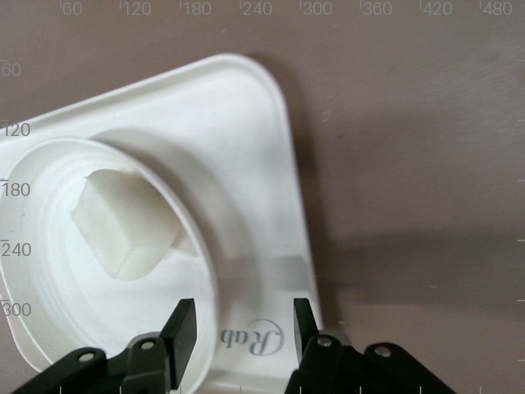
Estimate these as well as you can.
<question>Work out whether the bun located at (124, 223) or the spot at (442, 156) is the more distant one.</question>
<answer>bun located at (124, 223)</answer>
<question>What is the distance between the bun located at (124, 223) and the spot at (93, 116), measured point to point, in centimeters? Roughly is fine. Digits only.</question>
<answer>9</answer>
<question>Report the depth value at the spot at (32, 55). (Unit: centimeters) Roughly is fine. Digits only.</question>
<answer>23</answer>
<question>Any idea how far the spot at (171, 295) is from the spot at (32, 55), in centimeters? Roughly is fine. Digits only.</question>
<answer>20</answer>
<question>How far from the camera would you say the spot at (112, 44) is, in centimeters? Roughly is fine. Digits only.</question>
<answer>20</answer>
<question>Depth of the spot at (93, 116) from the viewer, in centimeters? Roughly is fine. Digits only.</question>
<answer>22</answer>
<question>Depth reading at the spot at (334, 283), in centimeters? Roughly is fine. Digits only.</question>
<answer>18</answer>
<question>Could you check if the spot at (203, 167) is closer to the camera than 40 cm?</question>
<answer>Yep</answer>
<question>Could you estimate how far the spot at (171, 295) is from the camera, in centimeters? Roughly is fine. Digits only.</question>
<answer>23</answer>
